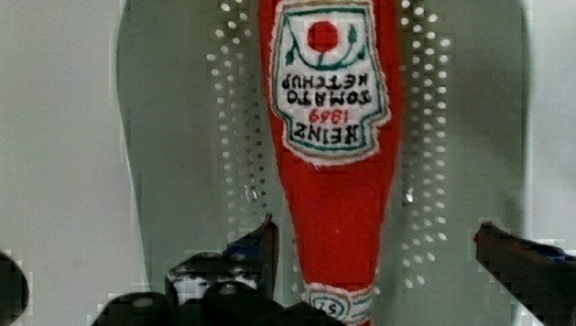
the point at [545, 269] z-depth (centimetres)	12.6
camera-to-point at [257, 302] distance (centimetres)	9.8
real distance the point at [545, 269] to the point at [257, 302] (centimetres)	8.9
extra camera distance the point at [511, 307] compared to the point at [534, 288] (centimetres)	8.5
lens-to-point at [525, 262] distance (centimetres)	13.7
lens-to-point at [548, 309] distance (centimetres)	12.5
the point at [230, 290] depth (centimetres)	10.1
